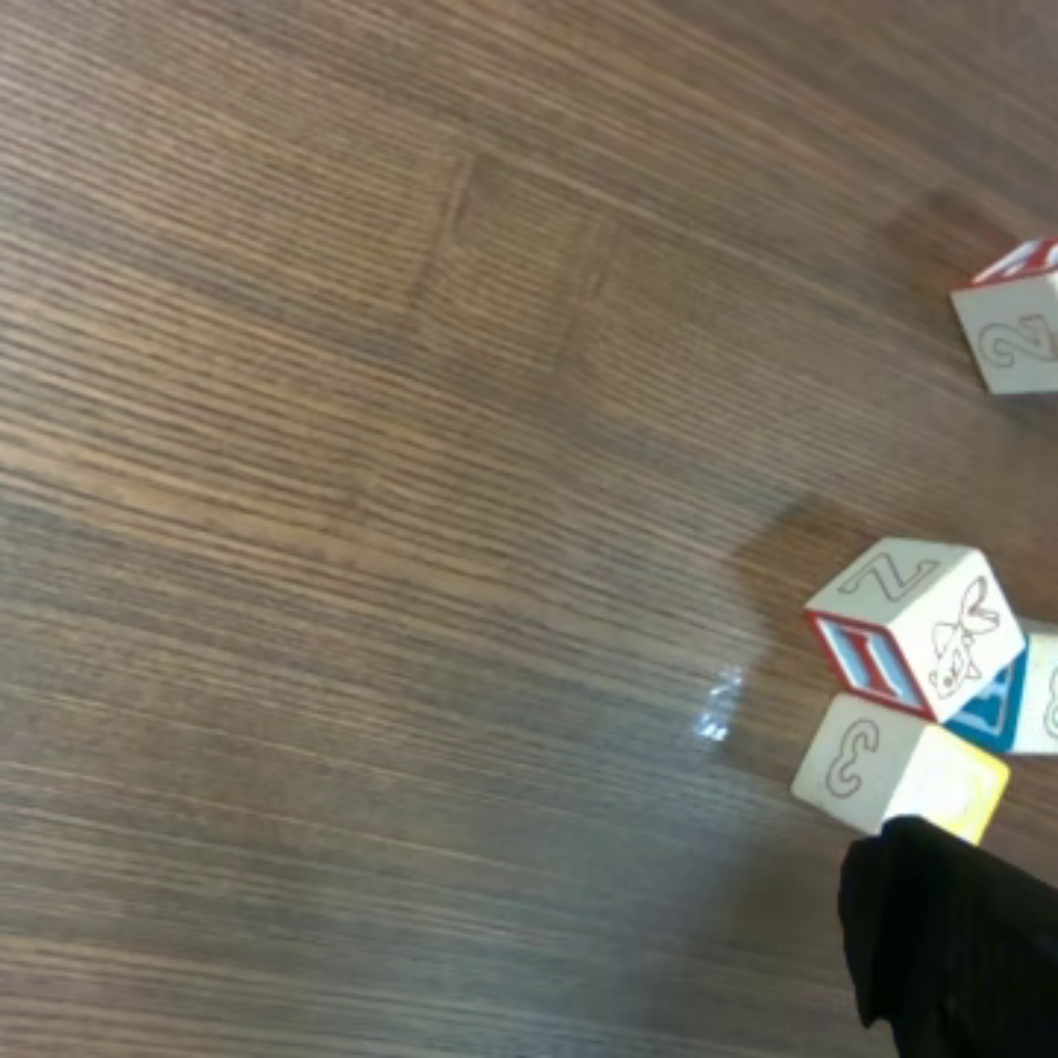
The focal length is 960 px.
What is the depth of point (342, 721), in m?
0.20
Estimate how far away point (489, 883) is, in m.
0.22
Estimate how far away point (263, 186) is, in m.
0.19
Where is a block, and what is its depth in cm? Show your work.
Pixel: (912, 615)
Endpoints: (844, 686), (988, 569)
Apparent size = √((988 − 844)² + (686 − 569)²) = 186 px
Physical size ≈ 4.3 cm
Distance from the camera = focal length × physical size / apparent size = 960 × 4.3 / 186 = 22.2 cm
